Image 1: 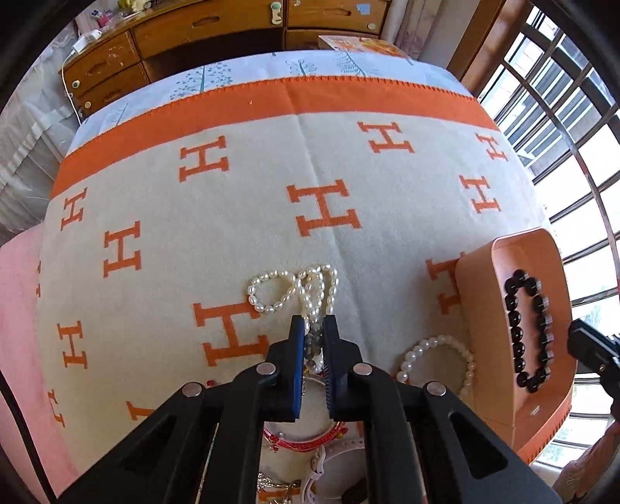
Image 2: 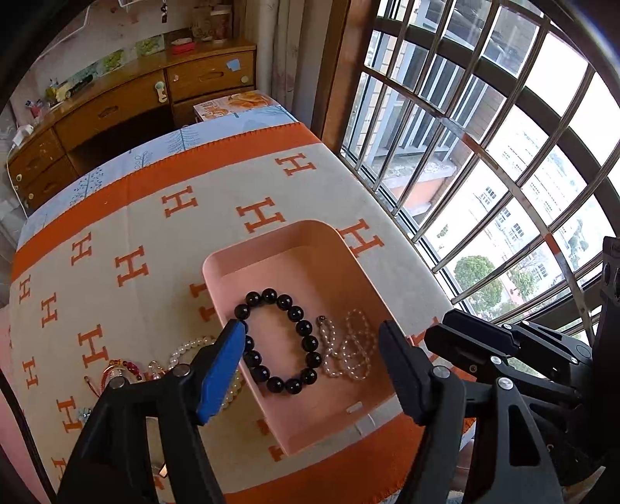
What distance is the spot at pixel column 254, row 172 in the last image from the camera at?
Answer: 314 millimetres
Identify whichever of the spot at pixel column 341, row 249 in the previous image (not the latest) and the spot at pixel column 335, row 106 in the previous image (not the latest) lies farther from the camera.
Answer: The spot at pixel column 335, row 106 in the previous image (not the latest)
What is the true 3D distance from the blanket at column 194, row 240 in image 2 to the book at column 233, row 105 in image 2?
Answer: 589 millimetres
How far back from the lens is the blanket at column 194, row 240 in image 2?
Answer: 253 millimetres
